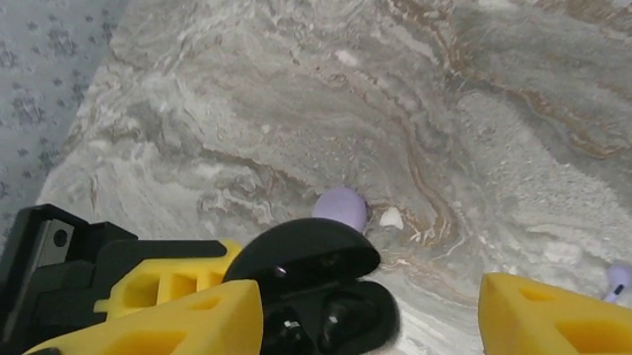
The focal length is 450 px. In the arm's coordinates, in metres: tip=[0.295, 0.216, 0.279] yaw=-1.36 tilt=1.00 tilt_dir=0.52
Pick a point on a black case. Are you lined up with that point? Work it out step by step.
Black case: pixel (324, 307)
Going straight down, the gripper lands at: (537, 342)
Error right in the image ≈ -0.025 m
Error up in the image ≈ 0.001 m
Image right, in the arm's axes = (cos(yaw), sin(yaw)) = (cos(-1.36), sin(-1.36)) = (0.209, -0.978)
Image up, in the arm's axes = (-sin(yaw), cos(yaw)) = (0.978, 0.209)
Move = error right × image right + error up × image up = -0.025 × (0.209, -0.978) + 0.001 × (0.978, 0.209) = (-0.004, 0.025) m
New position = tip + move = (0.295, 0.216) + (-0.004, 0.025) = (0.291, 0.241) m
Distance to move = √((-0.004)² + 0.025²) = 0.025 m
Lined up (within 0.02 m)? 0.025 ≥ 0.02, so no
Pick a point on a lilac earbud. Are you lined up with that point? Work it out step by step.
Lilac earbud: pixel (617, 279)
Going straight down, the gripper lands at: (537, 342)
Error right in the image ≈ 0.059 m
Error up in the image ≈ 0.035 m
Image right, in the arm's axes = (cos(yaw), sin(yaw)) = (cos(-1.36), sin(-1.36)) = (0.209, -0.978)
Image up, in the arm's axes = (-sin(yaw), cos(yaw)) = (0.978, 0.209)
Move = error right × image right + error up × image up = 0.059 × (0.209, -0.978) + 0.035 × (0.978, 0.209) = (0.047, -0.050) m
New position = tip + move = (0.295, 0.216) + (0.047, -0.050) = (0.342, 0.166) m
Distance to move = √(0.047² + (-0.050)²) = 0.069 m
Lined up (within 0.02 m)? 0.069 ≥ 0.02, so no
